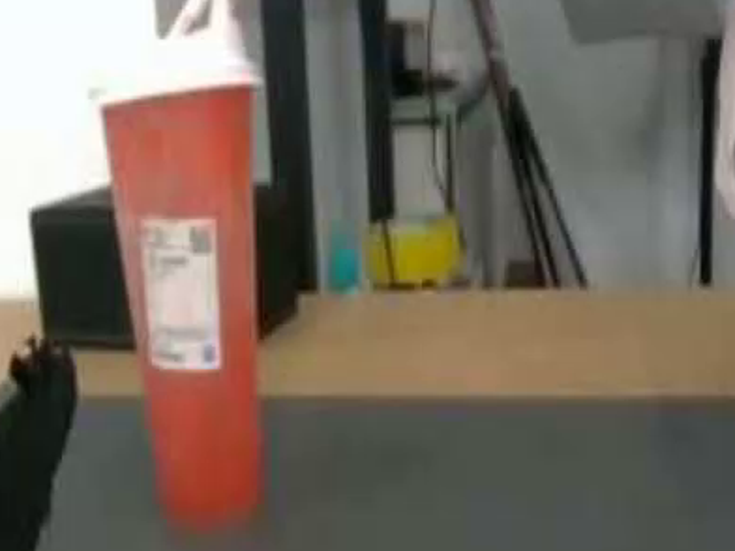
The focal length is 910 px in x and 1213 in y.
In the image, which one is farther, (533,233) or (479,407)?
(533,233)

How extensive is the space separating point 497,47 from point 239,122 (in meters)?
2.60

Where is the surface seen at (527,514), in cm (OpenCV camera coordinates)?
(8.7, 9.7, 48.1)

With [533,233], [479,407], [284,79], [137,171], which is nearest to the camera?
[137,171]

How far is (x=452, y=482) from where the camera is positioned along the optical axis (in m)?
0.52

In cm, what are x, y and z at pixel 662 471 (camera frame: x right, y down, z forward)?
(17.1, 8.5, 51.5)

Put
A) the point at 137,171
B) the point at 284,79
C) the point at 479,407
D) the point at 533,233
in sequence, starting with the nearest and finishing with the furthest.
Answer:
the point at 137,171 < the point at 479,407 < the point at 284,79 < the point at 533,233

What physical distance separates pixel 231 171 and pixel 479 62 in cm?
266.3

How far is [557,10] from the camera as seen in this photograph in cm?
310.6

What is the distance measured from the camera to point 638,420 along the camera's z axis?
58.3 cm

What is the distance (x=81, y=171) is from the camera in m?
0.98

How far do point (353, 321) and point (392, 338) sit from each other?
0.214 ft

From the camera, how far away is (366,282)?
1.18 metres

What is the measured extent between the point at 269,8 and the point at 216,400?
2.073 feet

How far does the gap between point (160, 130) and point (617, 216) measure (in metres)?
2.90

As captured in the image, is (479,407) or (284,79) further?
(284,79)

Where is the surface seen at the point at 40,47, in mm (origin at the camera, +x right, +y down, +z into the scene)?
(-342, -177, 971)

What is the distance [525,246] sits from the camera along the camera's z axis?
10.311ft

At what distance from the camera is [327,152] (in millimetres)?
1299

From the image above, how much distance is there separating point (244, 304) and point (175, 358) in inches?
1.66

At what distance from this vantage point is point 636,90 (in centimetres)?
309.4

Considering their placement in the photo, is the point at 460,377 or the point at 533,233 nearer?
the point at 460,377

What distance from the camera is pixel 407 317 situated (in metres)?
0.83
